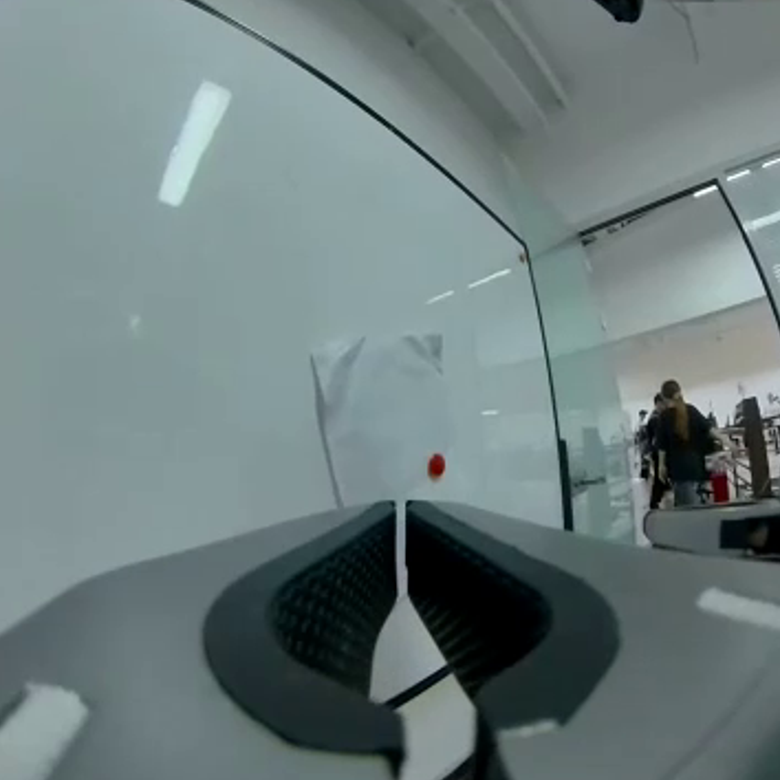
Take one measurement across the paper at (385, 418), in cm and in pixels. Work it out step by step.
Real size ≈ 19.8 cm
Opposite edges: (373, 335), (397, 501)
Size in pixels = √((397 − 373)² + (501 − 335)²) = 168 px
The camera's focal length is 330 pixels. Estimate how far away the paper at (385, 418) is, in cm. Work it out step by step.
Distance = focal length × real size / size in pixels = 330 × 19.8 / 168 = 38.9 cm
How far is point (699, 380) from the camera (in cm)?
260.9
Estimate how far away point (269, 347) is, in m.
0.30
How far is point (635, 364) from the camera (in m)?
3.04
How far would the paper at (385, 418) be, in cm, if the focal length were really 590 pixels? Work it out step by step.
Distance = focal length × real size / size in pixels = 590 × 19.8 / 168 = 69.5 cm
